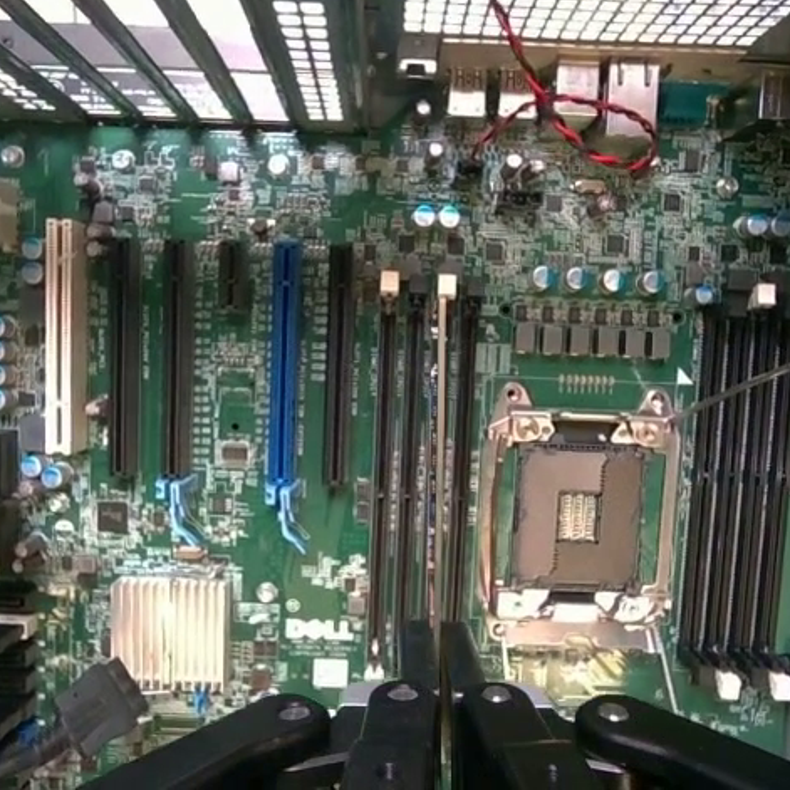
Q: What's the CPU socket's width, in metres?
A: 0.077
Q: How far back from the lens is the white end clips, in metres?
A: 0.234
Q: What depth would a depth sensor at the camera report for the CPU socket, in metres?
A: 0.259
